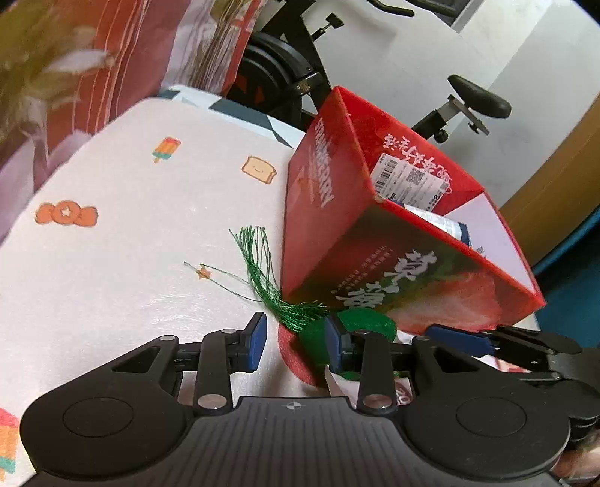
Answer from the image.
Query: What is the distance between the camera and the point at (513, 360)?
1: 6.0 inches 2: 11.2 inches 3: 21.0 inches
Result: 1
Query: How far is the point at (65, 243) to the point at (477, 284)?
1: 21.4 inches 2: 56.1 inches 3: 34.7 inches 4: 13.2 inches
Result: 4
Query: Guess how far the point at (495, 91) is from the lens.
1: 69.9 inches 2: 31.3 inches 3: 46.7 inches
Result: 2
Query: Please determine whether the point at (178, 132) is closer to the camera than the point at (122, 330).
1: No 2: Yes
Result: 1
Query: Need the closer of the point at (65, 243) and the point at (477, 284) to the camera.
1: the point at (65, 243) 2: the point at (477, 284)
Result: 1
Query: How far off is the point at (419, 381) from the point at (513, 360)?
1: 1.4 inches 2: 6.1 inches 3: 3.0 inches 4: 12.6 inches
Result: 2
